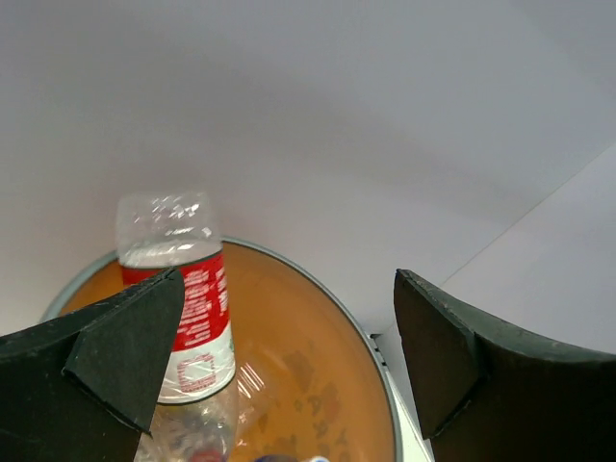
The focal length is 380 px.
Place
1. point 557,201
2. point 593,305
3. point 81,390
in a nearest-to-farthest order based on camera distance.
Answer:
point 81,390 → point 593,305 → point 557,201

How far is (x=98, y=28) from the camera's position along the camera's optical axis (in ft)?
0.741

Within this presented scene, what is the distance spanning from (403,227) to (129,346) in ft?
1.447

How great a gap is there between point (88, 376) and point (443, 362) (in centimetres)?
8.5

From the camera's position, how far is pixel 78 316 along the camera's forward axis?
95mm

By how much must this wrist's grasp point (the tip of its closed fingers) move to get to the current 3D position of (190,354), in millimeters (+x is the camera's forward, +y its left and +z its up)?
(65, 58, -52)

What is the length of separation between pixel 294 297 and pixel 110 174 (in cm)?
18.4

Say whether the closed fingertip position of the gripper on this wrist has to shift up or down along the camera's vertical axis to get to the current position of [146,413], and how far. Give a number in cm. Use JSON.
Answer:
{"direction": "down", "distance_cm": 3.9}

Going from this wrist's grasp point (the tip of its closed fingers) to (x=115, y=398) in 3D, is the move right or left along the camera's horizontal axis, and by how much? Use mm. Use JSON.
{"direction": "left", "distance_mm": 43}

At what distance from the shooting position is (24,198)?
11.39 inches

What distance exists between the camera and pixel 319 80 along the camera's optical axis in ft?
0.992

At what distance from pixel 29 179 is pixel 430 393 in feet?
1.009

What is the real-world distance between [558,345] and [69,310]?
225 millimetres

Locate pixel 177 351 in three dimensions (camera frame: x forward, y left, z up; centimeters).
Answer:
(21.0, 6.9, -6.5)

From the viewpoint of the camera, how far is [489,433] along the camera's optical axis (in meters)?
0.072

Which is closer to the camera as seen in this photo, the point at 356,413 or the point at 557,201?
the point at 356,413

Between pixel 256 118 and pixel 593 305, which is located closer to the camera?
pixel 256 118

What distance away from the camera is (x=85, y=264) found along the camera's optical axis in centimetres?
35.9

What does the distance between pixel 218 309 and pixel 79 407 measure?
0.476 feet

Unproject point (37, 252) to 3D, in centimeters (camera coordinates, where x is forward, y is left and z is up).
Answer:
(33.0, 23.3, -1.6)

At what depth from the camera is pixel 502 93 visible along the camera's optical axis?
383 mm

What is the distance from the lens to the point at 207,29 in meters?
0.247

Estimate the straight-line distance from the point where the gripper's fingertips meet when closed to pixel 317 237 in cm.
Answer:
30.6

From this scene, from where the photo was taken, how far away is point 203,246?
22.9cm

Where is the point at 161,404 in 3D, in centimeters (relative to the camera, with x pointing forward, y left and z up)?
(21.4, 8.0, -9.7)

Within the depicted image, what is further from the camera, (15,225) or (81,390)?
(15,225)

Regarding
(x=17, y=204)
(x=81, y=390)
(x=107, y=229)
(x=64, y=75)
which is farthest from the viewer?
(x=107, y=229)
